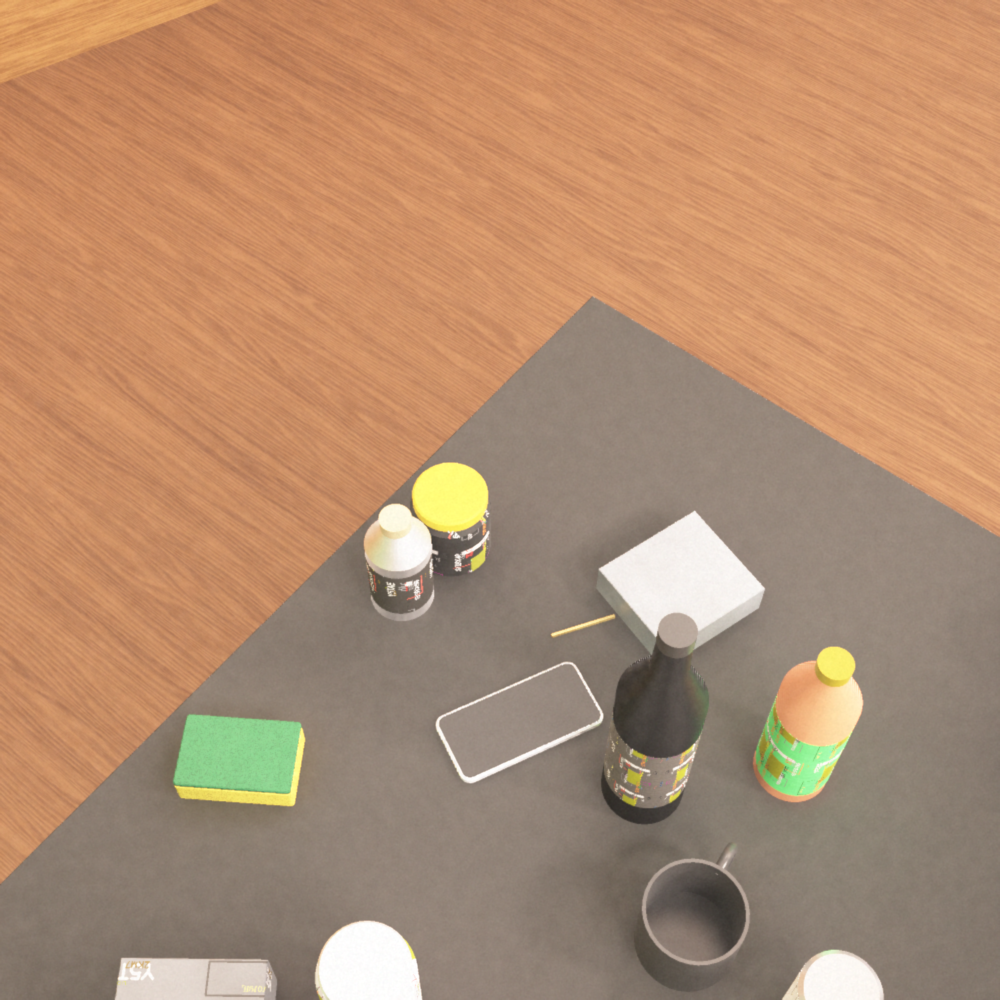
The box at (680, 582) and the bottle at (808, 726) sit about 0.24 meters from each other.
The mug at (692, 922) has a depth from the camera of 1.26 meters.
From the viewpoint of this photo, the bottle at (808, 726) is 1.20 meters away.
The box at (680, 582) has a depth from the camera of 1.41 meters.
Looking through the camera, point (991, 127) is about 3.06 meters away.
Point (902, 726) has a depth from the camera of 1.37 meters.
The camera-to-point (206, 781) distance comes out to 1.30 meters.
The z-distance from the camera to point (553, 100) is 3.10 meters.
